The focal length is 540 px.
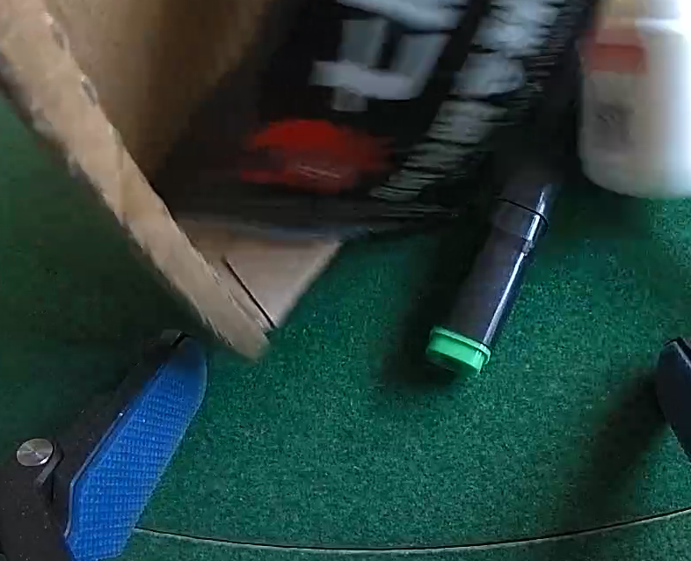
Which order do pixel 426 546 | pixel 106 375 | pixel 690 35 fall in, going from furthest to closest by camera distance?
pixel 106 375
pixel 426 546
pixel 690 35

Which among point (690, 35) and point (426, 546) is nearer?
point (690, 35)

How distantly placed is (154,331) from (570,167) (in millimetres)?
112

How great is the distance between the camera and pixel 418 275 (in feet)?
0.402

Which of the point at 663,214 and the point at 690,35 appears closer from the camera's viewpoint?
the point at 690,35

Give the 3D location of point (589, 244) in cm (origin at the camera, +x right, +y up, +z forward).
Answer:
(5.7, 0.7, 11.9)

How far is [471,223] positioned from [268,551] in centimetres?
8.8

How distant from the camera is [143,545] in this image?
107 mm

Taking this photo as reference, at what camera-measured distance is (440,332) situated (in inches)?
4.12

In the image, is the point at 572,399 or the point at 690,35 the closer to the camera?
the point at 690,35

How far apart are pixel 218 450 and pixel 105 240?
0.065 meters

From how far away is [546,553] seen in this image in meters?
0.095

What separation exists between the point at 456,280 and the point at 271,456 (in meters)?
0.057

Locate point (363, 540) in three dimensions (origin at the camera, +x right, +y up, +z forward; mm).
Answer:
(2, -54, 102)

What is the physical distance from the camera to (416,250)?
0.125 meters

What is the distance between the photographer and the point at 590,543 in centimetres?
9.4

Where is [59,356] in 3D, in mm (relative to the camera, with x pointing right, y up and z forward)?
(-75, -22, 127)

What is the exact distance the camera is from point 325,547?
103 mm

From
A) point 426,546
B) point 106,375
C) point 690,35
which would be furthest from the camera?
point 106,375

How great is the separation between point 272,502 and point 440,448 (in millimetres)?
37

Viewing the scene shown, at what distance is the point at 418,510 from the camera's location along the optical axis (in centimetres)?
10.3

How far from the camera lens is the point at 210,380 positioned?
0.393 ft
